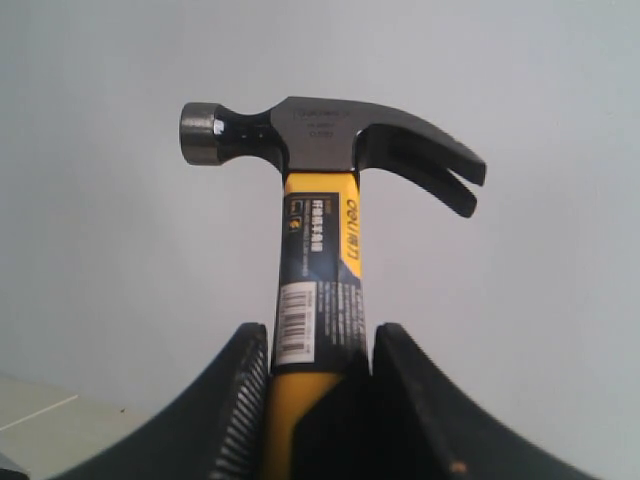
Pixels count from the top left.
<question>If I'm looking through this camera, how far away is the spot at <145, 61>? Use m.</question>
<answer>0.611</answer>
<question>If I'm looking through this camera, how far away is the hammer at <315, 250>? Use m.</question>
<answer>0.119</answer>
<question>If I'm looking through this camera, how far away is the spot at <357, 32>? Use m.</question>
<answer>0.505</answer>
